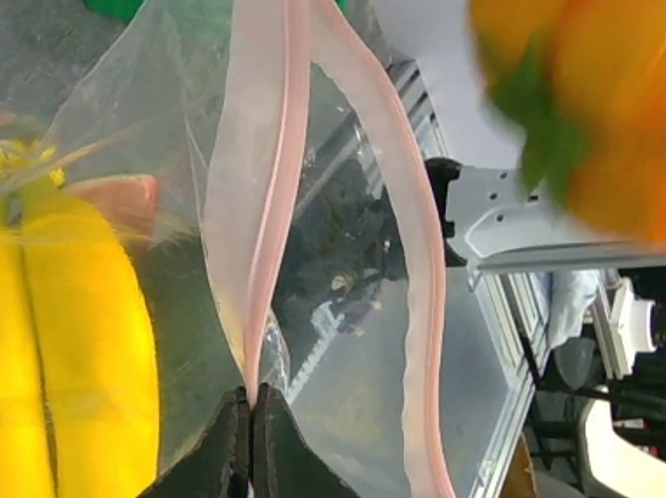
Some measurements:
> For the surface at (133, 11) and the surface at (25, 481), how much farther from the camera is the first (meters)? Reply in plain English.
0.252 m, approximately.
> For the surface at (644, 453) and the surface at (500, 317), how much farther from the camera is the first (meters)? Reply in plain English.
1.771 m, approximately.
> For the surface at (528, 299) and the surface at (39, 249), how much farther from the camera is the first (meters)? Reply in plain English.
0.920 m, approximately.
